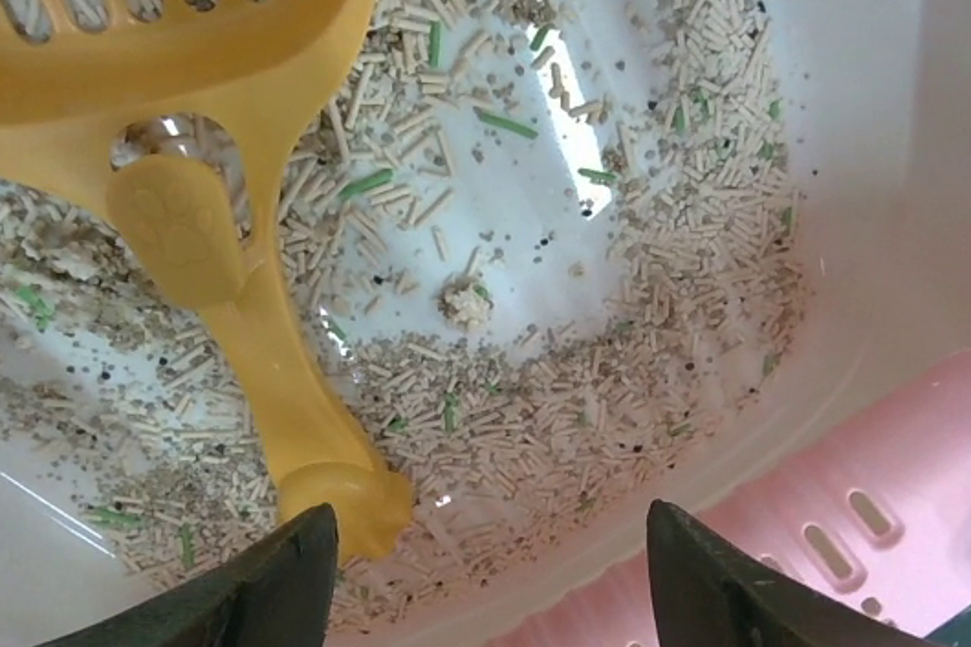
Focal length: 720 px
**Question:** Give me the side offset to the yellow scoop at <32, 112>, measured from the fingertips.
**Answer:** For the yellow scoop at <32, 112>: 0.082m left.

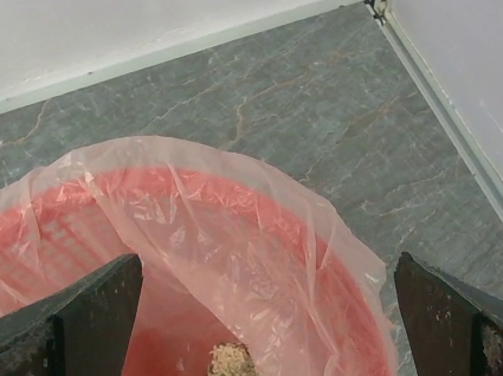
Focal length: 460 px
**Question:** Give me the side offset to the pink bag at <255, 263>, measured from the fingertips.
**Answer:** For the pink bag at <255, 263>: 0.007m left.

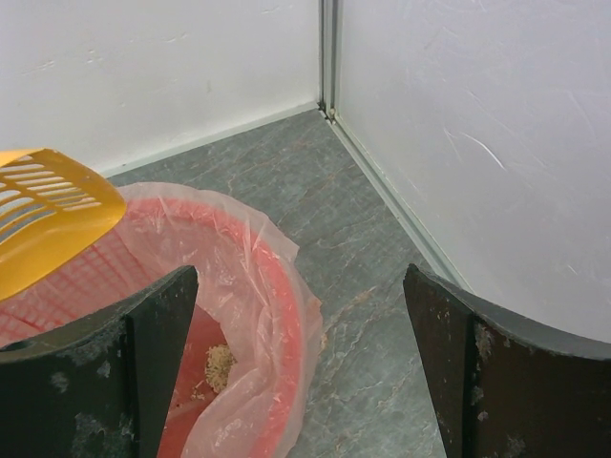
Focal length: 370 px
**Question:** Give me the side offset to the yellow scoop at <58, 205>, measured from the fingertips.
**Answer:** For the yellow scoop at <58, 205>: 0.129m left.

